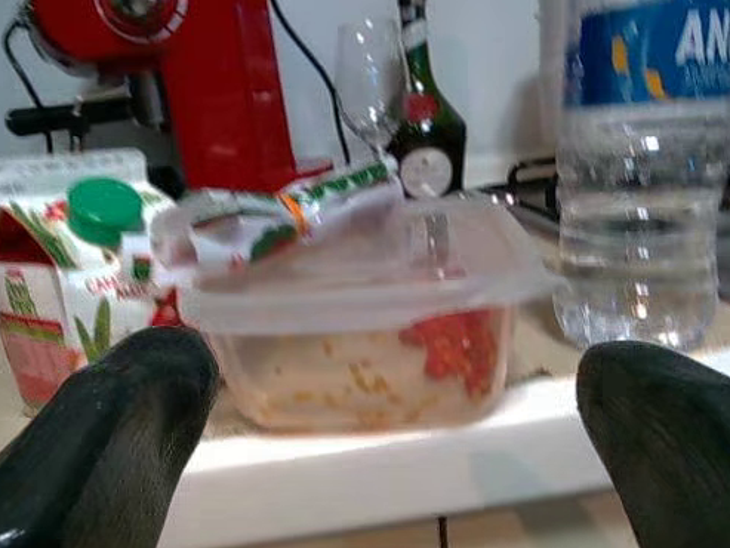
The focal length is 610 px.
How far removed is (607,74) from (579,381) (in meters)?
0.167

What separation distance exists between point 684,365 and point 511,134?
760 mm

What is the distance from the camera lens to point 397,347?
20.2cm

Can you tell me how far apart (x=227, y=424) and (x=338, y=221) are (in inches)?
3.95

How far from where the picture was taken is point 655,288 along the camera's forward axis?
0.836 feet

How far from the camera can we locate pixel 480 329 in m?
0.200

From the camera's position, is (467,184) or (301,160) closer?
(301,160)

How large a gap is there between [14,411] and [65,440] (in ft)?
0.820

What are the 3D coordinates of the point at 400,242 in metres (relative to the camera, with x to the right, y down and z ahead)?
(0.017, -0.015, 0.290)

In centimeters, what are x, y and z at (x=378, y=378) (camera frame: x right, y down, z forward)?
(0.5, 3.7, 21.0)

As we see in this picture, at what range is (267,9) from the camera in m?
0.565

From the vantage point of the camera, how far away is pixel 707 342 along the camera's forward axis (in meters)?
0.270

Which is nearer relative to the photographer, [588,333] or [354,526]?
[354,526]

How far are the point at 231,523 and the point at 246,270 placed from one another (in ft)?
0.312

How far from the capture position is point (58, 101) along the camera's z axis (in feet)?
2.321

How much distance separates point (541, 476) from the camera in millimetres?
230

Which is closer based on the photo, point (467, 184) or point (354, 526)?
point (354, 526)

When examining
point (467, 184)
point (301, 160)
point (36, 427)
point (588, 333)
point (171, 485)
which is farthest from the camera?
point (467, 184)

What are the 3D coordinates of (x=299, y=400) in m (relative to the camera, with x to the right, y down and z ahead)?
(-0.024, 0.046, 0.215)

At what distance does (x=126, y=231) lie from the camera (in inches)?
9.11

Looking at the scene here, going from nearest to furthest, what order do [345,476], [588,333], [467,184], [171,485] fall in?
[171,485], [345,476], [588,333], [467,184]

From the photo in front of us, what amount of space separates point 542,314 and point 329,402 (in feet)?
0.461

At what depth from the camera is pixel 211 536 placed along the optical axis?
0.219 meters
